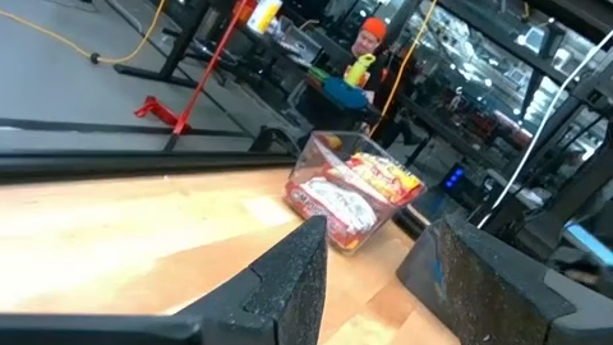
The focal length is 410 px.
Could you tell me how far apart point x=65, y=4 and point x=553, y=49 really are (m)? 3.60
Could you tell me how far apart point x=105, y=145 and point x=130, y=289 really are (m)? 1.80
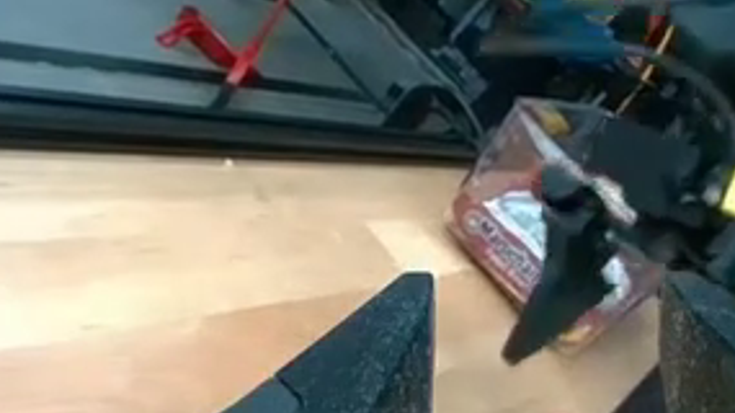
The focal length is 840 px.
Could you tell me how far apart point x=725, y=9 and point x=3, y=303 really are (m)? 0.31
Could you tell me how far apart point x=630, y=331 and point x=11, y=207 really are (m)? 0.48
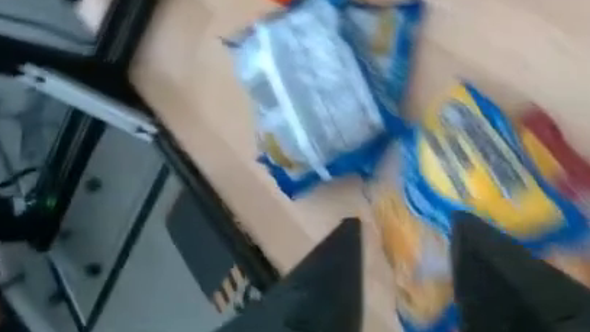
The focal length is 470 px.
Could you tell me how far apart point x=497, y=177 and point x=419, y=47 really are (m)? 0.14
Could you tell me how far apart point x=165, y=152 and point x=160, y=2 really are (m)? 0.19
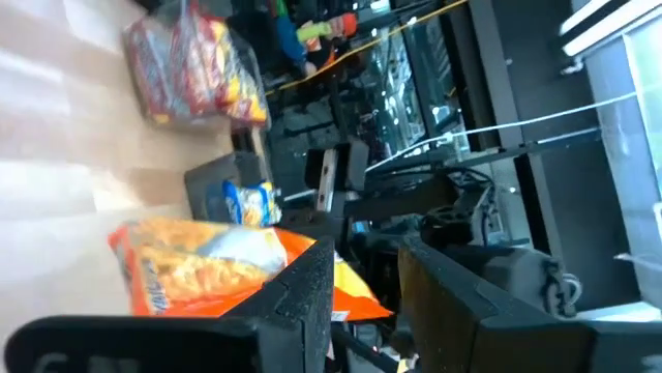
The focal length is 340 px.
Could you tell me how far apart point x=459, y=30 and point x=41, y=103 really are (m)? 3.59
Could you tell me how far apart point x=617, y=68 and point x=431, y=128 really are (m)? 1.54
